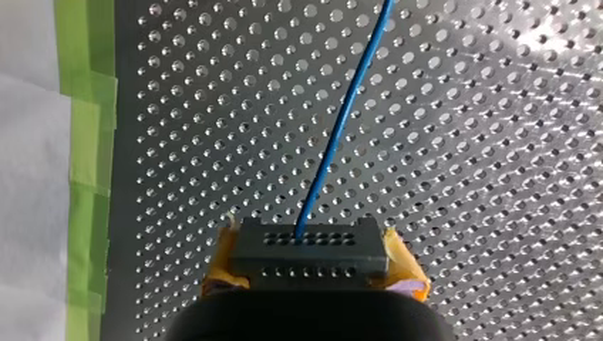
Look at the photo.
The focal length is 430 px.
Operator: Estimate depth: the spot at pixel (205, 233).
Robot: Seen from the camera, the spot at pixel (205, 233) lies at a depth of 16.2 in.
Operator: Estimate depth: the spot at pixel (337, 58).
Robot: Seen from the camera, the spot at pixel (337, 58) lies at a depth of 13.2 in.
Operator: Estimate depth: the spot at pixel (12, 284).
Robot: Seen from the camera, the spot at pixel (12, 284) lies at a depth of 18.6 in.
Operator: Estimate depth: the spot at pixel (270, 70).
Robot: Seen from the camera, the spot at pixel (270, 70) lies at a depth of 13.5 in.
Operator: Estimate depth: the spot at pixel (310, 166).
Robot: Seen from the camera, the spot at pixel (310, 166) lies at a depth of 14.7 in.
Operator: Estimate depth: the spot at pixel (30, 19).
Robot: Seen from the camera, the spot at pixel (30, 19) lies at a depth of 13.8 in.
